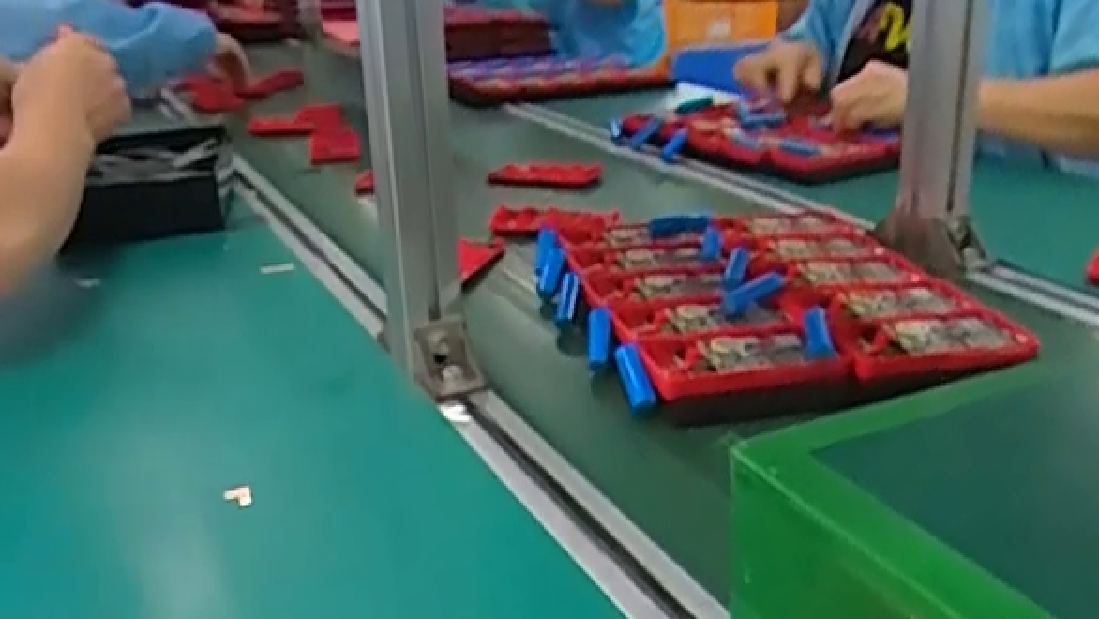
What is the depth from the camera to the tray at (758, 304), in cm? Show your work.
Edge pixels: (553, 320), (1001, 313)
Real size across the view ≈ 33.6 cm
Size in pixels = √((1001 − 553)² + (320 − 313)²) = 448 px
Focal length ≈ 1080 px
Depth = focal length × real size / size in pixels = 1080 × 33.6 / 448 = 81.0 cm
